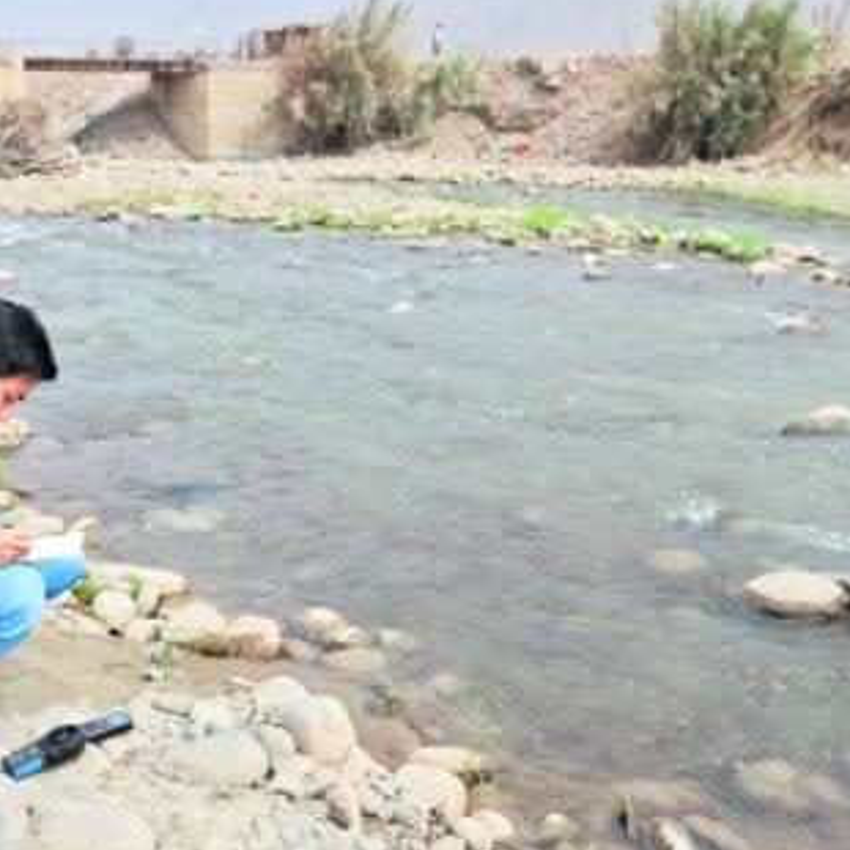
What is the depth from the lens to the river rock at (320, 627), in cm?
578.1
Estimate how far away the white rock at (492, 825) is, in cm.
417.8
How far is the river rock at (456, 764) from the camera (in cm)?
456.6
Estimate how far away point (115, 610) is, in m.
5.562
